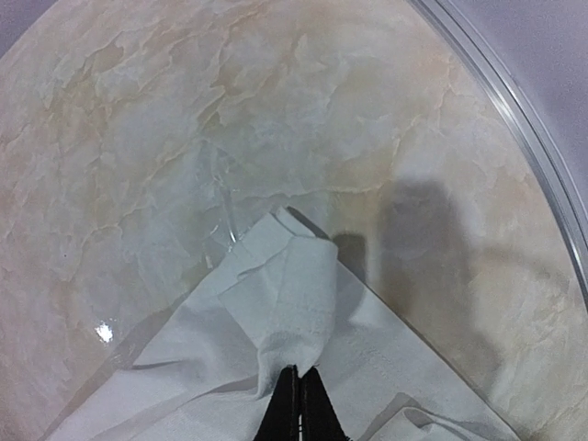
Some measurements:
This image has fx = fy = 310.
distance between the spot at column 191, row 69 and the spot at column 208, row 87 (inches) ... 0.7
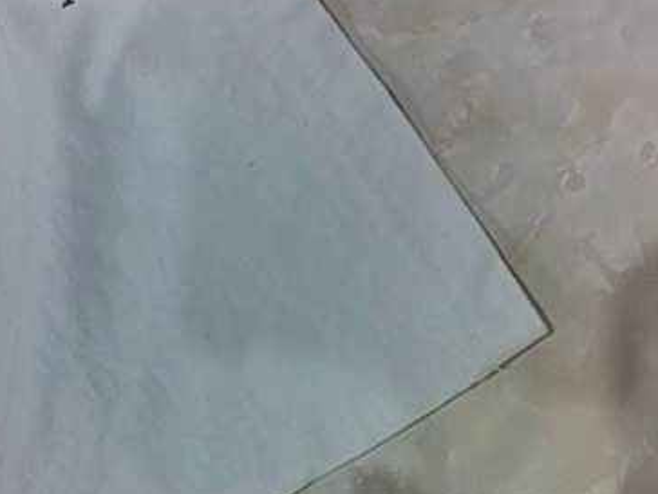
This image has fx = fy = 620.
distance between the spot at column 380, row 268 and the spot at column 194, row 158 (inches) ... 2.9
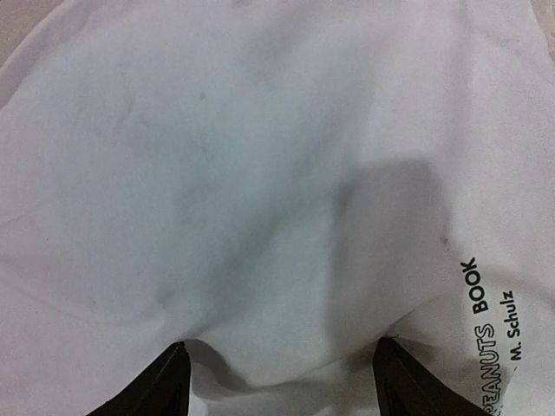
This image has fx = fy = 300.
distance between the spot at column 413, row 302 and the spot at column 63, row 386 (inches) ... 7.0
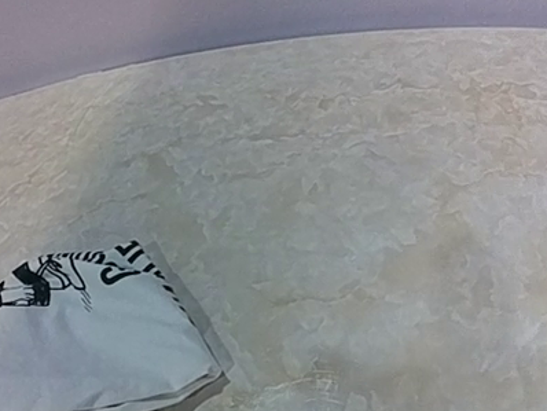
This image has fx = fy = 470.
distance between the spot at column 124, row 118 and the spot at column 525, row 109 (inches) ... 16.7
